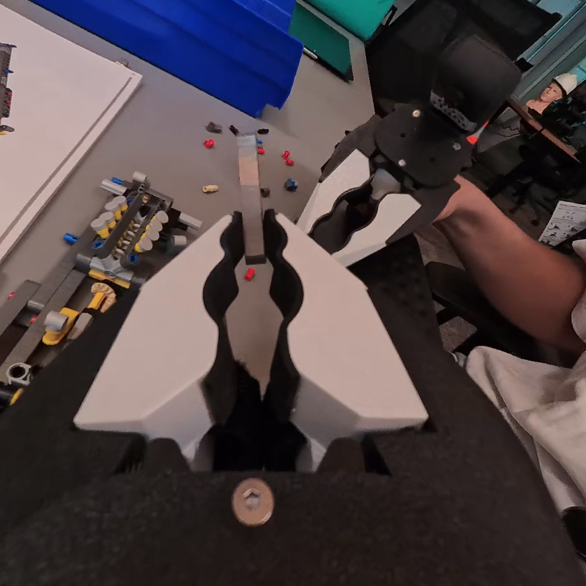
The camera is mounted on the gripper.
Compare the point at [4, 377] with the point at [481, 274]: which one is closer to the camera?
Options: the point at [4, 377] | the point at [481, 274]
the point at [4, 377]

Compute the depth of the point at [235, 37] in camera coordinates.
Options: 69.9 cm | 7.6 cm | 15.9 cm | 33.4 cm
33.4 cm

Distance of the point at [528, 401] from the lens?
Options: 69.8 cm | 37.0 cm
37.0 cm

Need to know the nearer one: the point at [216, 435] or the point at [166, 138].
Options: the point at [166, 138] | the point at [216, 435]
the point at [216, 435]

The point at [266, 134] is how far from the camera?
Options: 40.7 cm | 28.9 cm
40.7 cm

